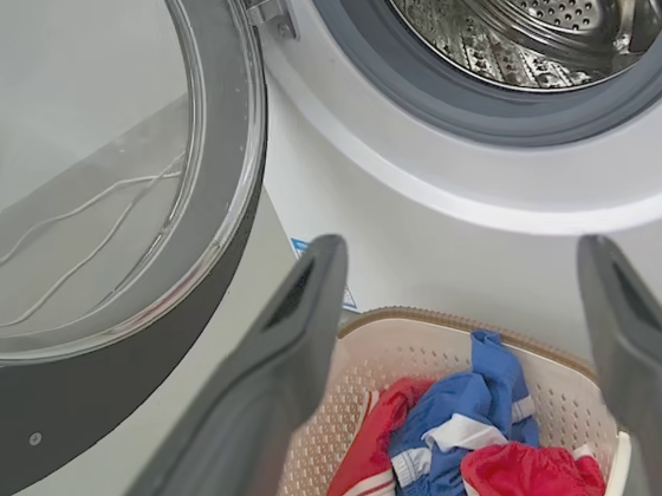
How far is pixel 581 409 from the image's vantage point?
507 millimetres

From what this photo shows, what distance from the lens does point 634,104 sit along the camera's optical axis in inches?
15.17

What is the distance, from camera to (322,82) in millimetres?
560

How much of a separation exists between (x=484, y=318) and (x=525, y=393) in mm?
112

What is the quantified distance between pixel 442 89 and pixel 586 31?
0.356 metres

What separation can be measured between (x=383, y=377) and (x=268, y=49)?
0.351 m

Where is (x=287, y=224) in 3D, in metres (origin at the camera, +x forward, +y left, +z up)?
(0.728, 0.051, 0.029)

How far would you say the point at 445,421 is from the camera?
531 mm

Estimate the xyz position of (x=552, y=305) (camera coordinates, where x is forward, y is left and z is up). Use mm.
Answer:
(548, -214, -57)

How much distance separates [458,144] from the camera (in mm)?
511

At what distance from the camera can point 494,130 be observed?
476 mm

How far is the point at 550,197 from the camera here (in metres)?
0.484

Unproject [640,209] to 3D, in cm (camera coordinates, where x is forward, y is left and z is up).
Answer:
(43.0, -24.4, 3.0)

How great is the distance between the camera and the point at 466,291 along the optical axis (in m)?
0.613

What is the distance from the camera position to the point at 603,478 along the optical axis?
1.579ft
